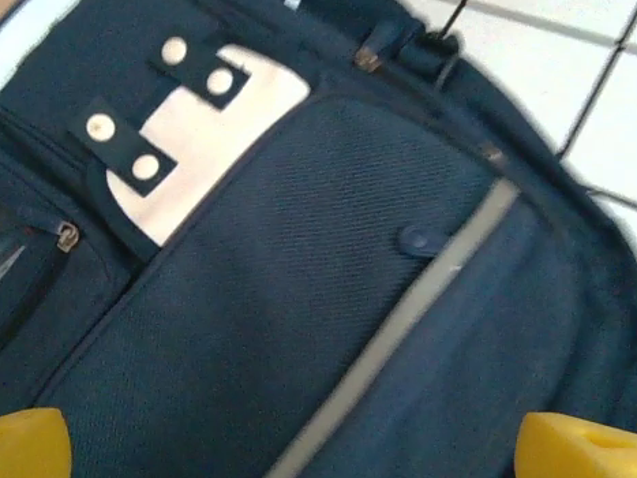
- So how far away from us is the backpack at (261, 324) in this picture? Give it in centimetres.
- roughly 22.8cm
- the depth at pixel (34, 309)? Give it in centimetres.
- roughly 25.9cm
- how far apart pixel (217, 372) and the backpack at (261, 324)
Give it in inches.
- roughly 1.1in
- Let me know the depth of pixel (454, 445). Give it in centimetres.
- roughly 19.7cm
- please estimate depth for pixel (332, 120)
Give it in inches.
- roughly 10.3in
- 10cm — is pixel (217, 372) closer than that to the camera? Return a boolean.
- false
